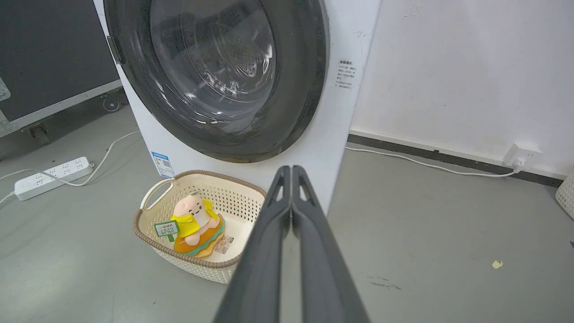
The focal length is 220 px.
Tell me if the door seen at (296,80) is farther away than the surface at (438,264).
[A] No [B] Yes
[A]
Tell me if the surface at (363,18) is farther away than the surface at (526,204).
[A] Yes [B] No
[B]
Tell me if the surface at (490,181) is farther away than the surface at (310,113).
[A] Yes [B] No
[A]
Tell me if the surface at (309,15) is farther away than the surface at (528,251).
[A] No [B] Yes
[A]
